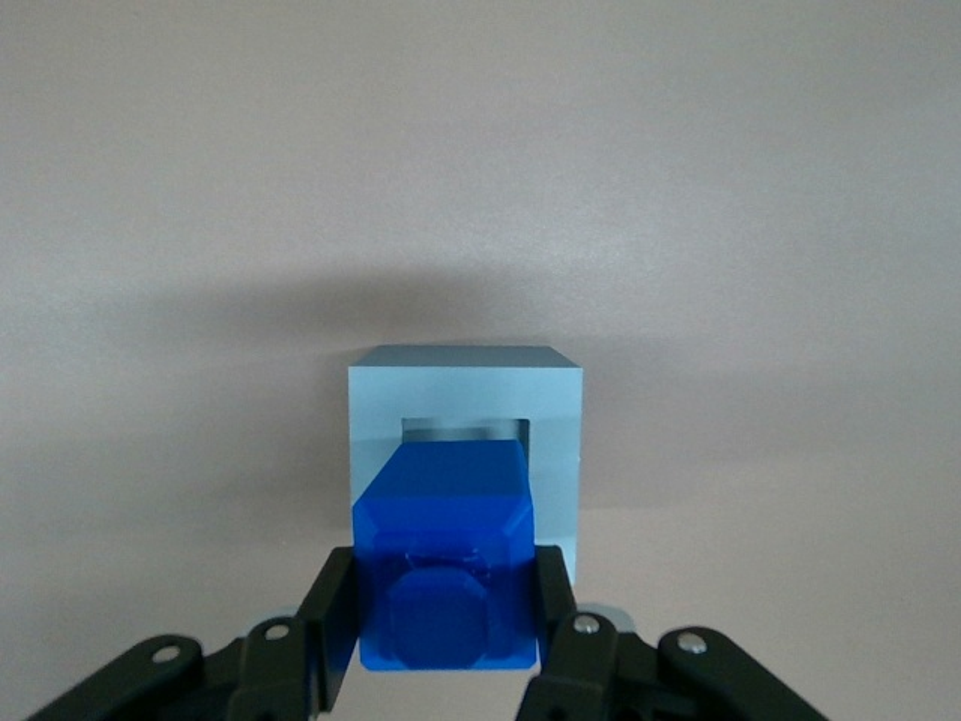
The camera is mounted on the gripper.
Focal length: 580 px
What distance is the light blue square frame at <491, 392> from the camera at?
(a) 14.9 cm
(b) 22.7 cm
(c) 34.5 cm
(b) 22.7 cm
